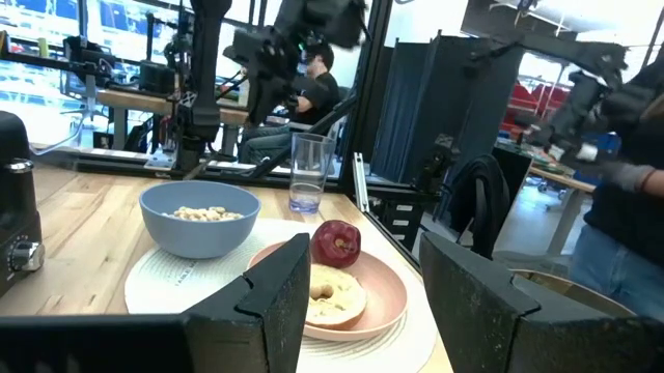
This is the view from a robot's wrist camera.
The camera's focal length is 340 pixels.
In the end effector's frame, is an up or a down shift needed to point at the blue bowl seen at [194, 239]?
down

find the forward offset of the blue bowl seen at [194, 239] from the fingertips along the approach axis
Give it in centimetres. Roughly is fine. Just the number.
25

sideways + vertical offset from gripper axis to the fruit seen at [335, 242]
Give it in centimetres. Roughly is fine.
left by 1; down by 15

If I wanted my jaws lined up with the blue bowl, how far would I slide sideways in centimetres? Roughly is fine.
left by 18

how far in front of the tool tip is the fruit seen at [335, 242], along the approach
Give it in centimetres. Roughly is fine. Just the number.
28

